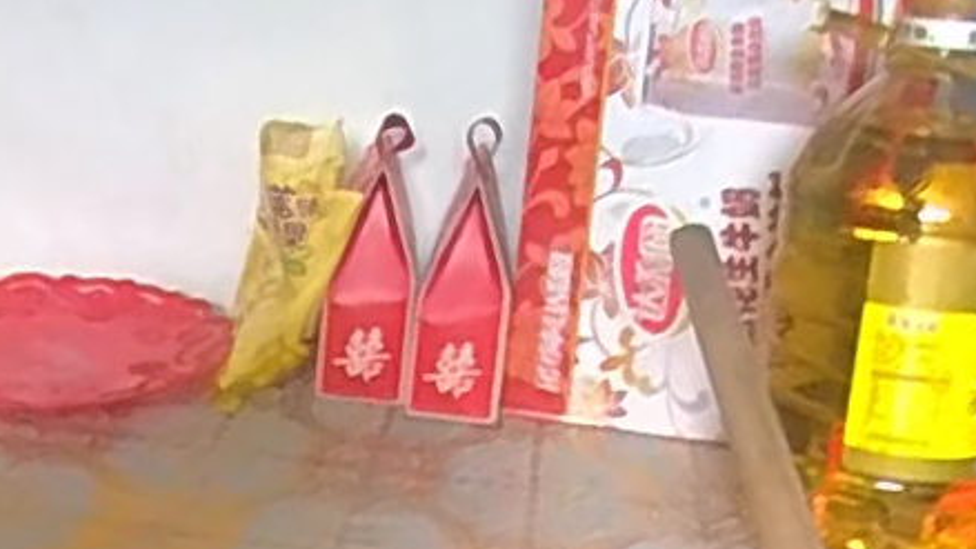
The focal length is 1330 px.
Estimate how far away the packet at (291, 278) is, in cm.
103.6
